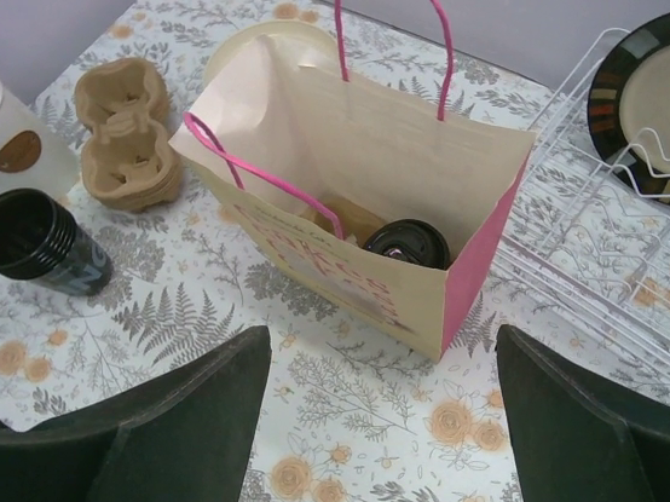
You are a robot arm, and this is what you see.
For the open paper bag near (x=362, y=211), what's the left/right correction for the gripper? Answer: It's 2.7 centimetres left.
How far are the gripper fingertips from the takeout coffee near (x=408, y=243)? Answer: I estimate 28.3 centimetres.
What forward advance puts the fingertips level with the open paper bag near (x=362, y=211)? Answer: The open paper bag near (x=362, y=211): 32.1 centimetres.
